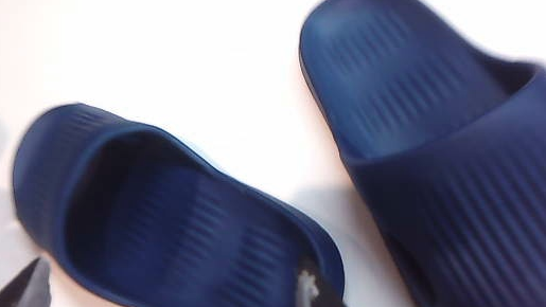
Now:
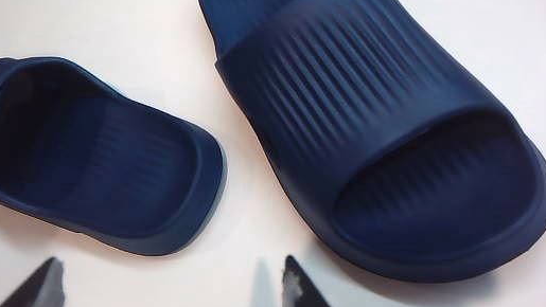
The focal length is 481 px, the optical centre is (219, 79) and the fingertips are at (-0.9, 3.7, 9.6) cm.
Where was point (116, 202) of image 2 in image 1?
[219, 306]
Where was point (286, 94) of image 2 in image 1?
[462, 237]
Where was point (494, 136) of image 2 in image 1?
out of view
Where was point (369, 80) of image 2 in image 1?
out of view
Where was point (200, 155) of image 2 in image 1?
[323, 263]
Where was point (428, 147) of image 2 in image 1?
out of view
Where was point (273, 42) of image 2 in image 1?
[446, 170]
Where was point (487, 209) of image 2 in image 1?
out of view
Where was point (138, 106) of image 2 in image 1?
[238, 186]
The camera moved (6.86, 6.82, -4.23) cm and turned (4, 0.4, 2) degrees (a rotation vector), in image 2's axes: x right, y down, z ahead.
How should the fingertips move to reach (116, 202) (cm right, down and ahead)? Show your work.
In image 1: (219, 306)
Lens distortion: small
With the camera's turn undone = (219, 306) rotated by (-4, -0.4, -2) degrees = (224, 348)
Disparity in y = 348 - 202 = 146 px
Pixels from centre = 348 - 79 = 269 px
Depth = (focal length × move down - pixels from centre × move ahead) / disparity = (481 × 6.82 - 269 × (-4.23)) / 146 = (3280.42 - (-1137.87)) / 146 = 4418.29 / 146 = 30.3 cm
Right of the camera = (x - centre x) × depth / focal length = (116 - 219) × 30.3 / 481 = -6.5 cm
Down from the camera = (y - centre y) × depth / focal length = (202 - 79) × 30.3 / 481 = 7.7 cm
From the fingertips = (right, down, depth) - fingertips = (-6.5, 7.7, 30.3) - (-0.9, 3.7, 9.6) = (-5.6, 4.0, 20.7) cm
If I closed now, would that point be between the fingertips? no
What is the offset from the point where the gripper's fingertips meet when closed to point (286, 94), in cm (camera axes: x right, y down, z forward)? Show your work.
In image 1: (462, 237)
Lens distortion: small
With the camera's turn undone = (462, 237) rotated by (-4, -0.4, -2) degrees = (470, 266)
Disparity in x = 470 - 286 = 184 px
Pixels from centre = 470 - 219 = 251 px
Depth = (focal length × move right - pixels from centre × move ahead) / disparity = (481 × 6.86 - 251 × (-4.23)) / 184 = (3299.66 - (-1061.73)) / 184 = 4361.39 / 184 = 23.7 cm
Right of the camera = (x - centre x) × depth / focal length = (286 - 219) × 23.7 / 481 = 3.3 cm
Down from the camera = (y - centre y) × depth / focal length = (94 - 79) × 23.7 / 481 = 0.7 cm
From the fingertips = (right, down, depth) - fingertips = (3.3, 0.7, 23.7) - (-0.9, 3.7, 9.6) = (4.2, -3.0, 14.1) cm
If I closed now, would that point be between the fingertips? no
